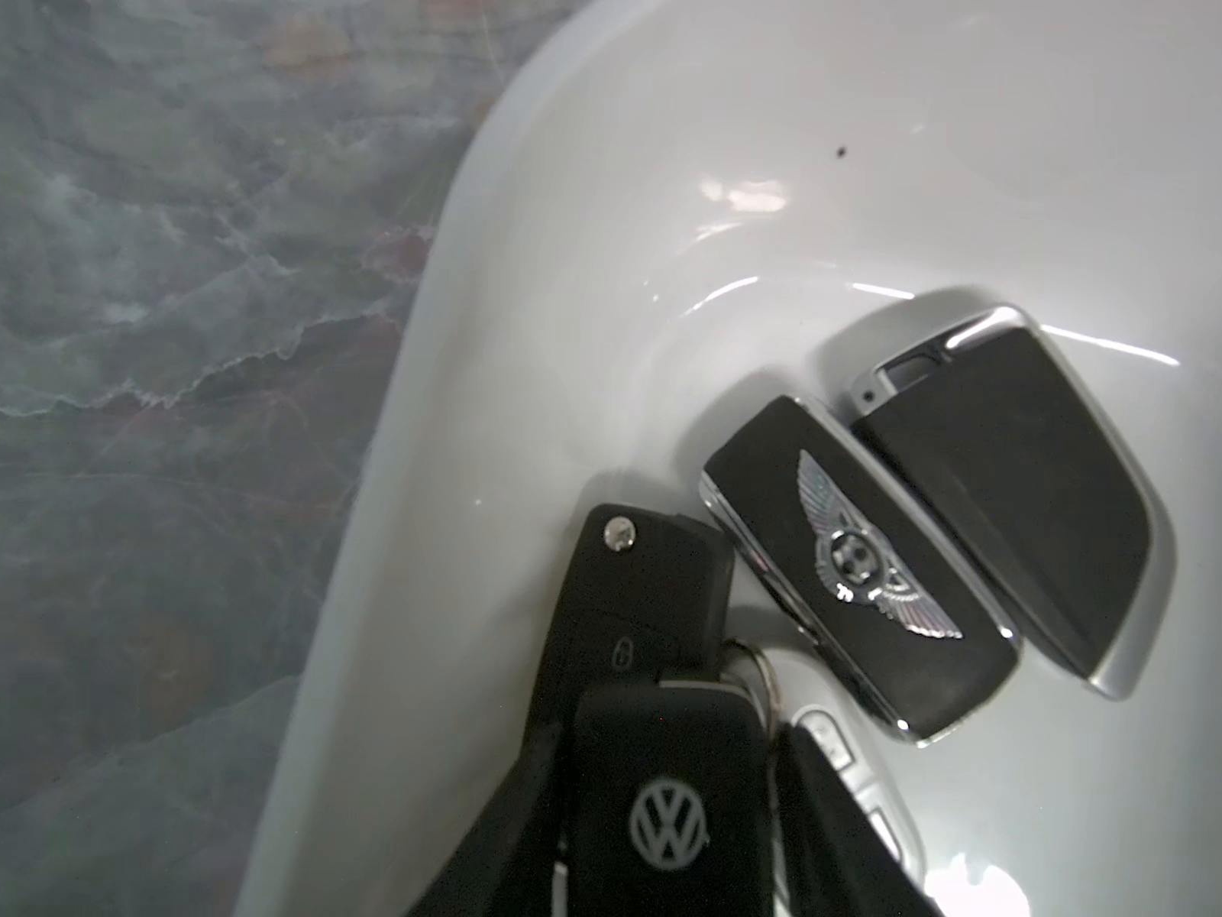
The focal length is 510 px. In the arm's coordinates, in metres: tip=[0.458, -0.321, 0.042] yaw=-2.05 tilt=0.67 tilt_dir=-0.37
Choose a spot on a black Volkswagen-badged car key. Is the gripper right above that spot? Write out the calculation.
Black Volkswagen-badged car key: at (665, 818)
Going straight down, the gripper lands at: (678, 751)
Error right in the image: about 0.000 m
Error up in the image: about -0.003 m
Image right, in the arm's axes = (cos(yaw), sin(yaw)) = (cos(-2.05), sin(-2.05)) = (-0.461, -0.887)
Image up, in the arm's axes = (-sin(yaw), cos(yaw)) = (0.887, -0.461)
Move = error right * image right + error up * image up = 0.000 * (-0.461, -0.887) + (-0.003) * (0.887, -0.461) = (-0.003, 0.001) m
Target = tip + move = (0.458, -0.321) + (-0.003, 0.001) = (0.455, -0.320) m
Distance to move = sqrt((-0.003)^2 + 0.001^2) = 0.003 m
Lined up (within 0.02 m)? 0.003 < 0.02, so yes
